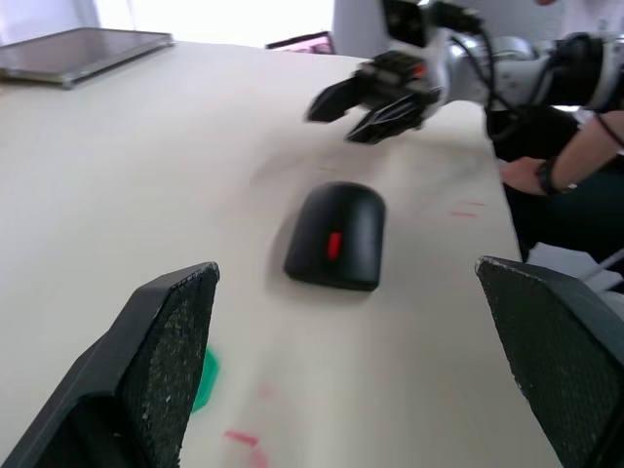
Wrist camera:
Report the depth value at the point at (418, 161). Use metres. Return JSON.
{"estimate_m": 0.378}

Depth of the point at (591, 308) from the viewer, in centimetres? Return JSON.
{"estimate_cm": 6.5}

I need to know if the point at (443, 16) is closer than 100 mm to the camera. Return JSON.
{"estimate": false}

